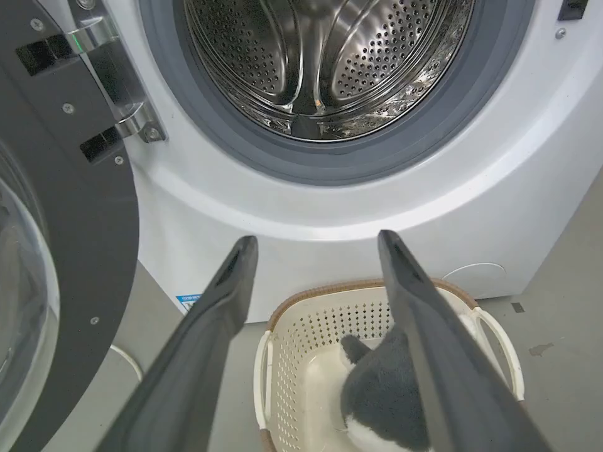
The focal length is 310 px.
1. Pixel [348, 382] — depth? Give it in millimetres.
409 millimetres
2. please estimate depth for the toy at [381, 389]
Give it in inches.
14.8 inches
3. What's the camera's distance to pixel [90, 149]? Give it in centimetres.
26.4 centimetres
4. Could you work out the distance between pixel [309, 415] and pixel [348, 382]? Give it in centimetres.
12.3 centimetres
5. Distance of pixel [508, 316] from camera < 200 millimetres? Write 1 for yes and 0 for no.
0
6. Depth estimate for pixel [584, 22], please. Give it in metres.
0.248 metres
